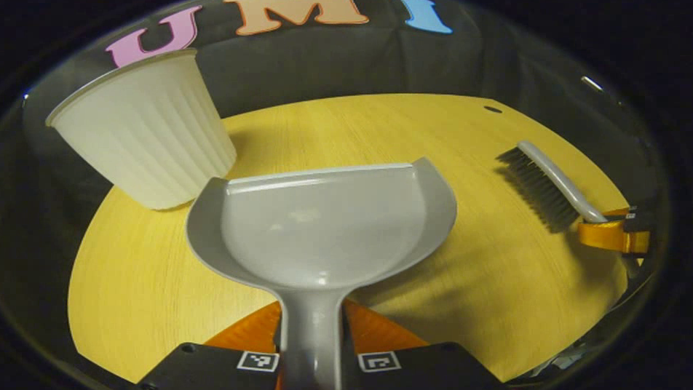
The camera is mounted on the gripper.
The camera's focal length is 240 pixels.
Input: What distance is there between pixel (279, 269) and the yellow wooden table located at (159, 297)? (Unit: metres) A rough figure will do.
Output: ~0.14 metres
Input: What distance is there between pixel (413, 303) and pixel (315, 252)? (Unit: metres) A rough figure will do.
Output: ~0.09 metres
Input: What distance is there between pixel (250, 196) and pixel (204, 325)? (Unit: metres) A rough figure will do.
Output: ~0.14 metres
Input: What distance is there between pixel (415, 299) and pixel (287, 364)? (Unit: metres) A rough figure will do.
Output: ~0.12 metres
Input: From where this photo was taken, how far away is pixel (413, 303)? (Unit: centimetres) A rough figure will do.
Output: Approximately 16 centimetres.
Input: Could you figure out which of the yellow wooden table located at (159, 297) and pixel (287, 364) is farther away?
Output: Looks like the yellow wooden table located at (159, 297).
